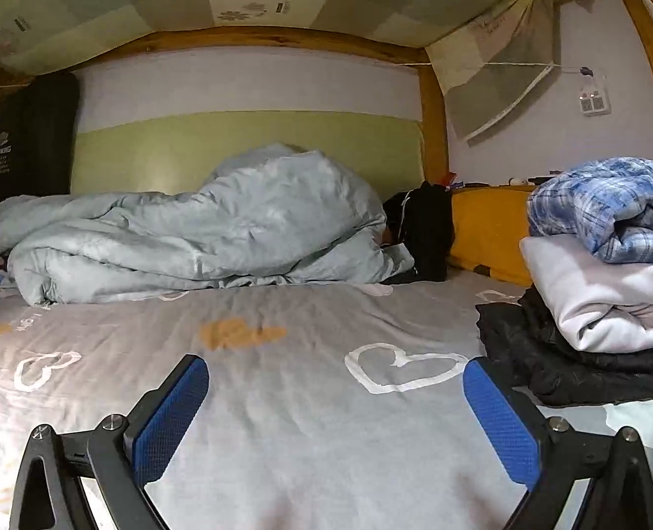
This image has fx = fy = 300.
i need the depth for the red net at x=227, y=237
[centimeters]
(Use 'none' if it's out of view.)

none

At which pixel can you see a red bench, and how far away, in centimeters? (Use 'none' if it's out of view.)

none

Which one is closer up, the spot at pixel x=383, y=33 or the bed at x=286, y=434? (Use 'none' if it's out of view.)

Of the two, the spot at pixel x=383, y=33 and the bed at x=286, y=434, the one nearest the camera is the bed at x=286, y=434.

